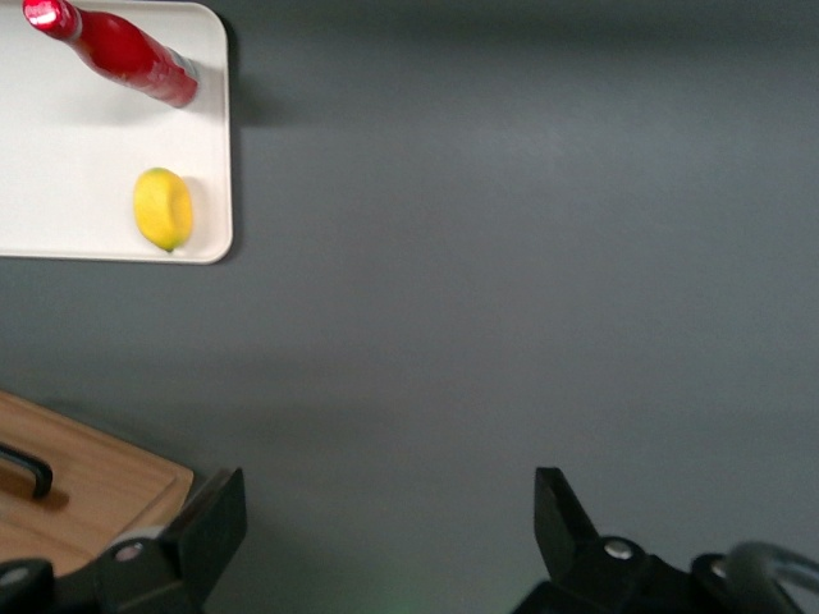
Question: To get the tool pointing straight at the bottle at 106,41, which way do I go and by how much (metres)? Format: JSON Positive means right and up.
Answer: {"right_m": -0.233, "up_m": 0.230}

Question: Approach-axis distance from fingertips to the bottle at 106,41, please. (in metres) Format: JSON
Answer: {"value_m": 0.257}

